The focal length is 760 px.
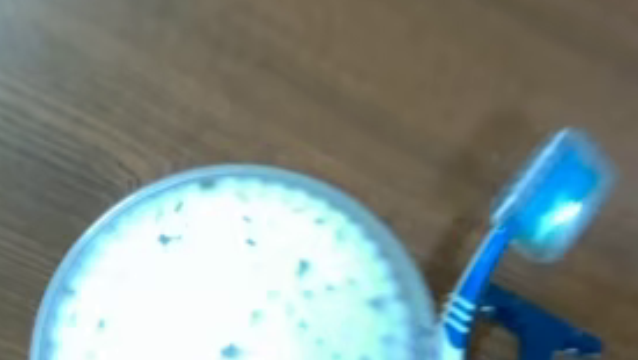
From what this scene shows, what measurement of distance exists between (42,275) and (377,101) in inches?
4.52

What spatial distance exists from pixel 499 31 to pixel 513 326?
0.09 m

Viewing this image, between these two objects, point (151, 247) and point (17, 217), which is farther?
point (17, 217)

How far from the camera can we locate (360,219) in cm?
15.5

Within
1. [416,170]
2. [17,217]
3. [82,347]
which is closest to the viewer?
[82,347]

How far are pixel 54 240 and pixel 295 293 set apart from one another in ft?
0.32

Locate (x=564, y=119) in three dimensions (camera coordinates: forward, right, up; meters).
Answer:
(0.252, 0.075, 0.019)

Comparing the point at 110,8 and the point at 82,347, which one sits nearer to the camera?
the point at 82,347

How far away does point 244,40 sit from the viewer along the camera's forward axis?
227 millimetres

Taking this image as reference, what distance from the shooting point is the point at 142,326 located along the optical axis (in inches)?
5.76

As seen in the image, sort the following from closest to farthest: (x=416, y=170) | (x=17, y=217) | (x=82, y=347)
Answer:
(x=82, y=347) → (x=17, y=217) → (x=416, y=170)

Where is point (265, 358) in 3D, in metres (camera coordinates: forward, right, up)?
(0.154, -0.011, -0.037)

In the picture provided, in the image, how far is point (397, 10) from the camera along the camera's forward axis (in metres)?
0.24

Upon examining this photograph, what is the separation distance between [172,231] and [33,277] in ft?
0.31

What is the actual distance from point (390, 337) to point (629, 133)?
0.447 ft

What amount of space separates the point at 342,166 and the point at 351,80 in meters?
0.03

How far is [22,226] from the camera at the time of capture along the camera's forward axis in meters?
0.21

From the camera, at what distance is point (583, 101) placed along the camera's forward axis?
0.25 m

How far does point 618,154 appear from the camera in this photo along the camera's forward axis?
10.10 inches

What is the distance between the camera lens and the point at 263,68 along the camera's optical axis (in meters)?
0.23

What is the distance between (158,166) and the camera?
223 millimetres

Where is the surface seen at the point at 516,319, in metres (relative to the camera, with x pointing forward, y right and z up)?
(0.242, 0.059, -0.043)

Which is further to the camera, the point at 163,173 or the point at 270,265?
the point at 163,173
